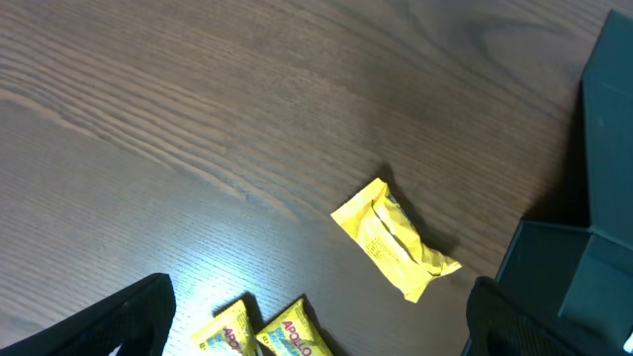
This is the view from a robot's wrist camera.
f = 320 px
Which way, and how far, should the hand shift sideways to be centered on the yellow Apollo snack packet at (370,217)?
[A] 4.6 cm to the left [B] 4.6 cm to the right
[B]
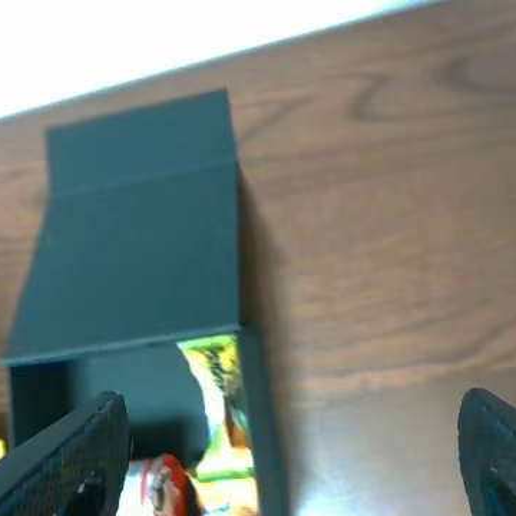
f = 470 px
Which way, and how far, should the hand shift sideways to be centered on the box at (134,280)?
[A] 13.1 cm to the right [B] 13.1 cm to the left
[B]
